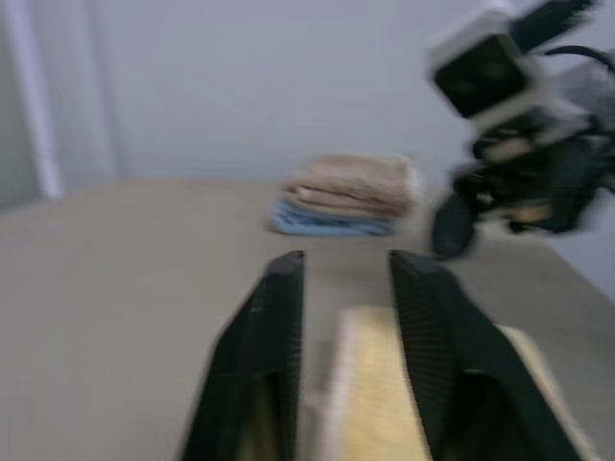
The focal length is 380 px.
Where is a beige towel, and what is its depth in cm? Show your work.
Pixel: (344, 184)
Endpoints: (288, 181), (411, 188)
Apparent span = sqrt((411 - 288)^2 + (188 - 181)^2) = 123 px
Actual span: about 13.4 cm
Distance from the camera = focal length * actual span / apparent span = 380 * 13.4 / 123 = 41.4 cm
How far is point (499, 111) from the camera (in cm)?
21.3
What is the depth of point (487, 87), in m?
0.203
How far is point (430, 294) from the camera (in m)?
0.075
